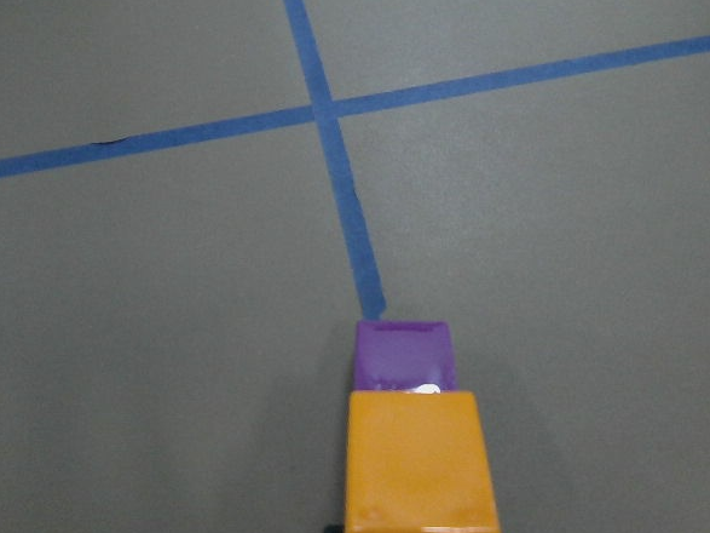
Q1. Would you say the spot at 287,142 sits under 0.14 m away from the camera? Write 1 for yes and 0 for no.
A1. 0

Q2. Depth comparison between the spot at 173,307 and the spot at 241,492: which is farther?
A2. spot at 173,307

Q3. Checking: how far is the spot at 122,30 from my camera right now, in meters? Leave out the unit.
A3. 0.28

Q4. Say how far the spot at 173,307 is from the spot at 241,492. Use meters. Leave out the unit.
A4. 0.07

